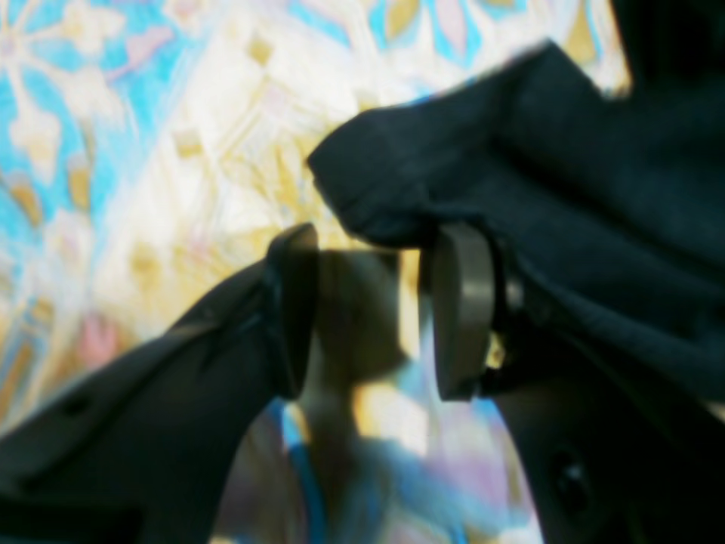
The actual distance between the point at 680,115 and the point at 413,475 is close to 13cm.
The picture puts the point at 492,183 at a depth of 11cm.
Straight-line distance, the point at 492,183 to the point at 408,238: 3cm.
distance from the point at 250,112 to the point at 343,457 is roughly 10cm
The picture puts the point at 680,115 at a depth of 11cm.
